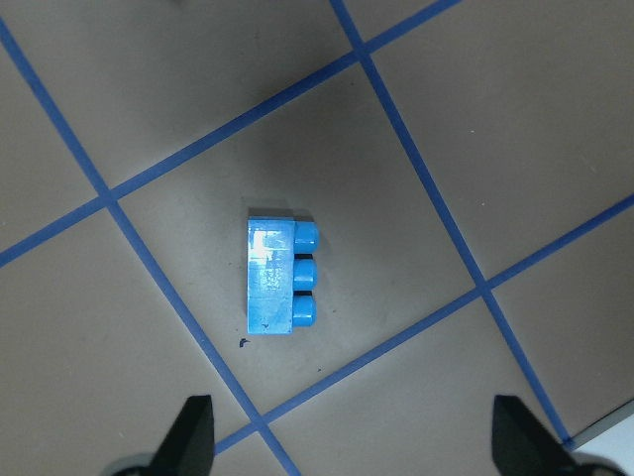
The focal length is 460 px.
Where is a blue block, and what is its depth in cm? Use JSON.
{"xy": [278, 275], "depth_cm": 37.0}
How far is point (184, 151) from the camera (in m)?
0.377
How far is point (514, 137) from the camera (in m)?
0.406
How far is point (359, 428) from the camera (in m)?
0.431
